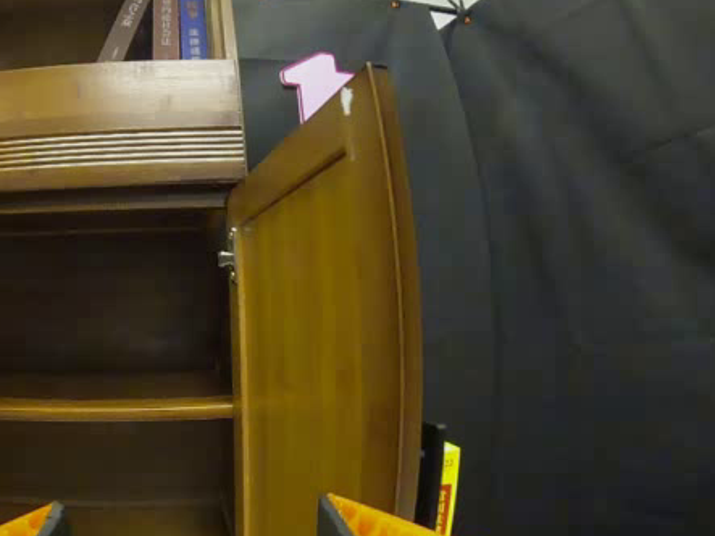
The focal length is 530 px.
**Question:** Could you tell me how far apart point [323, 194] and point [533, 105] really are?
**Answer:** 105.5 centimetres

**Question:** Range to point [533, 105]?
**Answer:** 115.1 centimetres

**Question:** what is the distance from camera to point [599, 146] minus the distance to point [370, 349]
**Answer:** 72.8 centimetres

